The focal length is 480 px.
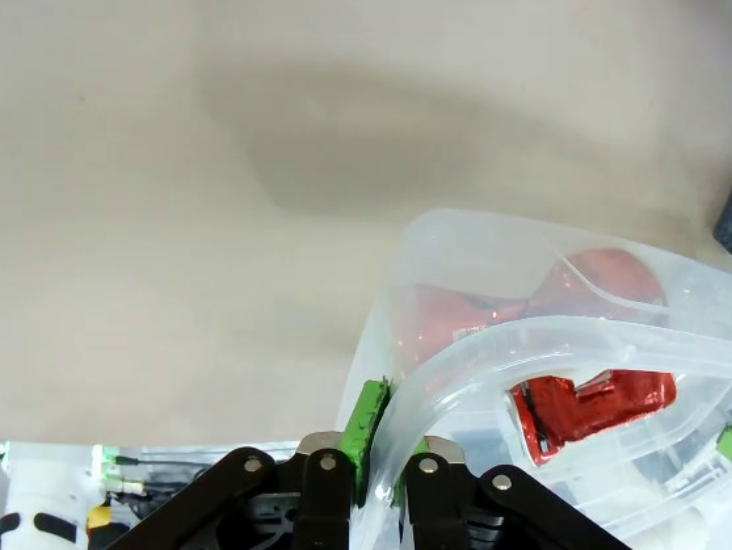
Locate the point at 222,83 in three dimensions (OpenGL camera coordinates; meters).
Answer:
(-0.080, 0.109, -0.246)

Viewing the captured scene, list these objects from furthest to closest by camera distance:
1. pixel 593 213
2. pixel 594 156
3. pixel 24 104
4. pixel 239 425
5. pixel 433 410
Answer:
pixel 239 425 > pixel 593 213 > pixel 594 156 > pixel 24 104 > pixel 433 410

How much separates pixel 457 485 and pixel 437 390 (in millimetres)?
24

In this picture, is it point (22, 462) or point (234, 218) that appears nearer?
point (234, 218)

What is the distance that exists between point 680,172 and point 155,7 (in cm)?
43.4

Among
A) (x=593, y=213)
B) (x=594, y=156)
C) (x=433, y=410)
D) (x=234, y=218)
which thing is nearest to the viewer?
(x=433, y=410)

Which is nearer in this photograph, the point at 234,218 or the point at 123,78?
the point at 123,78

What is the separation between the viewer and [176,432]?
1.359ft

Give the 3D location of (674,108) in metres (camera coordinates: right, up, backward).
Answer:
(0.258, 0.142, -0.323)

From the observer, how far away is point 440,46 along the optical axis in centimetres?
26.2

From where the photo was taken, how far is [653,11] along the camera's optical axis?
26.7 cm

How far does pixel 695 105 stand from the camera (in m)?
0.33

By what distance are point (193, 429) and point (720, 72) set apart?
0.59 metres

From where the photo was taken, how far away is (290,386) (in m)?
0.41

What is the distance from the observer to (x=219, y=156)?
10.72 inches

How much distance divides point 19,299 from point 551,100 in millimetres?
411

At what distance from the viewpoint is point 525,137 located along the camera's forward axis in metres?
0.31

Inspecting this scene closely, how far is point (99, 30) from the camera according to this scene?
207 millimetres

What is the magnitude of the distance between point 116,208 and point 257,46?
0.13 metres

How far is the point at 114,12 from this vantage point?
0.669 ft

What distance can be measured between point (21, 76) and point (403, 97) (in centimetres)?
23.1

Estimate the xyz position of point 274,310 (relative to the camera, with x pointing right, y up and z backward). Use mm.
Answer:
(-69, -26, -354)

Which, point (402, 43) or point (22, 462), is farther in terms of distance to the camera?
point (22, 462)
